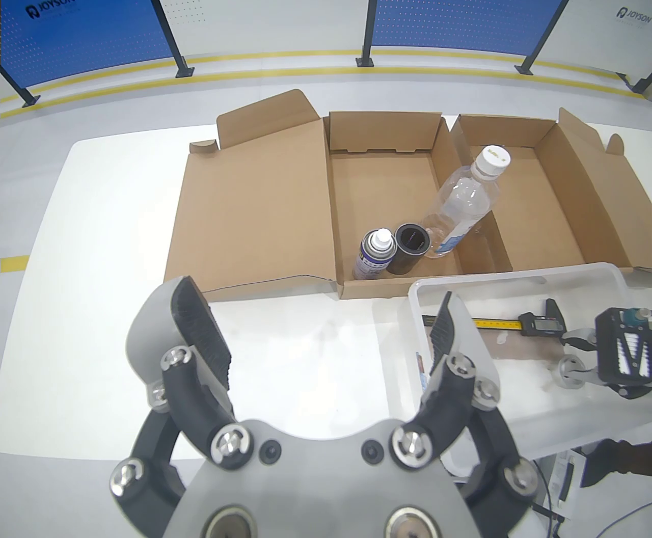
Depth-wise, the spray can at (376, 254) or the point at (314, 127): which comes first?
A: the spray can at (376, 254)
B: the point at (314, 127)
A
What depth does the camera see the table at (102, 254) at?
A: 864 mm
B: 397 mm
B
At what distance from the camera does the black cylinder at (409, 249) appear?
A: 323 mm
B: 147 mm
C: 67 mm
A
From this vantage point, how far off is the point at (534, 193)?
A: 674 mm
B: 448 mm
C: 1013 mm
B
the camera and the point at (91, 101) more than 3000 mm apart?
A: No
B: Yes
A
please estimate depth for the point at (417, 166)
A: 998 mm
B: 464 mm
C: 2149 mm
D: 215 mm
B
